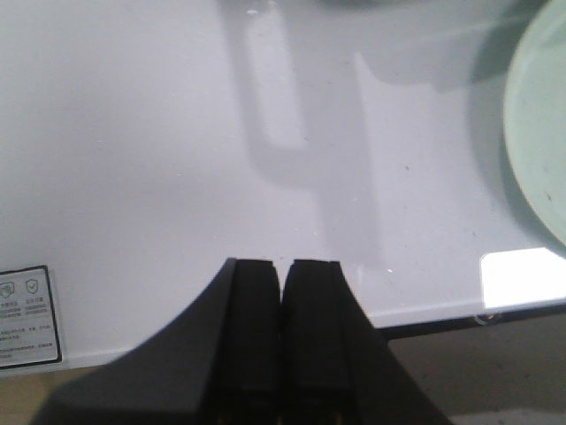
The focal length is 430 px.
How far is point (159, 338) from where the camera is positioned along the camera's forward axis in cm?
7.8

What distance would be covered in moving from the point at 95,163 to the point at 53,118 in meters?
0.047

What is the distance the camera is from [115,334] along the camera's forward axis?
1.033ft

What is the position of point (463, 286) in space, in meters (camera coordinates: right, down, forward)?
(0.117, 0.061, 0.283)

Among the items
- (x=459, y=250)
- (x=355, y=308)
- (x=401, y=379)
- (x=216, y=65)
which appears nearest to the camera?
(x=401, y=379)

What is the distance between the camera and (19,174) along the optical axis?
1.065 ft

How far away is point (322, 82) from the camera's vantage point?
296 mm

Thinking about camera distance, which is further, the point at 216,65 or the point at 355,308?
the point at 216,65

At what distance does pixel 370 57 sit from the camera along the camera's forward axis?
0.291 metres

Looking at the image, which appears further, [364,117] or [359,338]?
[364,117]

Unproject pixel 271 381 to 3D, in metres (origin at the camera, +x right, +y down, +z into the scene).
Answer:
(-0.002, 0.031, 0.072)

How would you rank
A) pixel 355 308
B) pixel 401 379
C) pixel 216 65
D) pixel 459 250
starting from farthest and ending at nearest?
pixel 216 65 > pixel 459 250 > pixel 355 308 > pixel 401 379

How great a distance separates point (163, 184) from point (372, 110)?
0.155m

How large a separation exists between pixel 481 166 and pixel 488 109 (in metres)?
0.036

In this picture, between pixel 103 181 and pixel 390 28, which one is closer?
pixel 390 28

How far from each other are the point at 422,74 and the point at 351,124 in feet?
0.182

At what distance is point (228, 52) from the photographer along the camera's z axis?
30.4 centimetres

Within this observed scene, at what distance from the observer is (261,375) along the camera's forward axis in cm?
7.3

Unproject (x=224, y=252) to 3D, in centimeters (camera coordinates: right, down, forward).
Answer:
(-4.2, 4.2, 30.4)

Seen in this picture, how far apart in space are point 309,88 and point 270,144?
0.152 ft

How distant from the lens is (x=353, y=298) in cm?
9.7

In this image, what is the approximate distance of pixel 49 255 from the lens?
0.321 metres

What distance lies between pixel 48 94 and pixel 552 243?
0.361m
